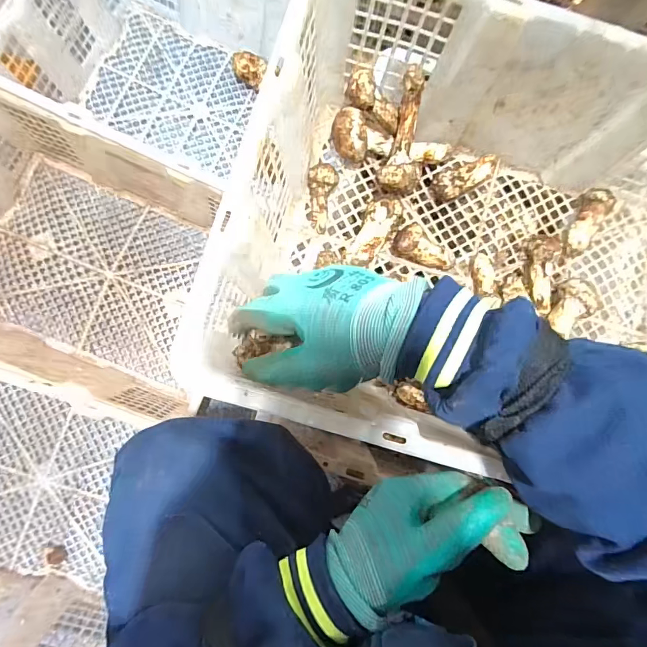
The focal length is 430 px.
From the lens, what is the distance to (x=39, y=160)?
727mm

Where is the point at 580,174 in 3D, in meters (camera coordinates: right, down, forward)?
(0.281, -0.164, 0.469)

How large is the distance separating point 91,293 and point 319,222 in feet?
1.583

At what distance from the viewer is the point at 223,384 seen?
28.7 cm

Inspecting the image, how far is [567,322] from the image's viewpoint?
442 millimetres

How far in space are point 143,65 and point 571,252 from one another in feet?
2.488

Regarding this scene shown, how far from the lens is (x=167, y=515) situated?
11.50 inches

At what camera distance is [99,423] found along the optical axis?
73.0cm

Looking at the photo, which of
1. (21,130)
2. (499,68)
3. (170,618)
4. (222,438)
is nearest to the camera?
(170,618)

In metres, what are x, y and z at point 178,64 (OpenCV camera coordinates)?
(-0.259, -0.463, 0.765)

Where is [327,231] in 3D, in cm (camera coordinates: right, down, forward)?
(0.4, -9.9, 45.8)

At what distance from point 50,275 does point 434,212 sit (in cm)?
63.2

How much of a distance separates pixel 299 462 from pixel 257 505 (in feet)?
0.182

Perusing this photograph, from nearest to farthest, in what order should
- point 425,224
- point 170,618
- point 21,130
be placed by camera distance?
point 170,618 → point 425,224 → point 21,130

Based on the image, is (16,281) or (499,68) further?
(16,281)

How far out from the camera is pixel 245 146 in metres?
0.296

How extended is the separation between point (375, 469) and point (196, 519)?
0.678 ft

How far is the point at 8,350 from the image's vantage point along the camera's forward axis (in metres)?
0.620

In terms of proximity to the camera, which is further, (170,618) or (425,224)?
(425,224)

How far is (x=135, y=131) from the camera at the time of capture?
0.741m

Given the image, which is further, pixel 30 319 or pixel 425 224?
pixel 30 319

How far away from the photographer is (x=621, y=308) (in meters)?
0.483

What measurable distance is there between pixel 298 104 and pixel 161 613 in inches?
14.81
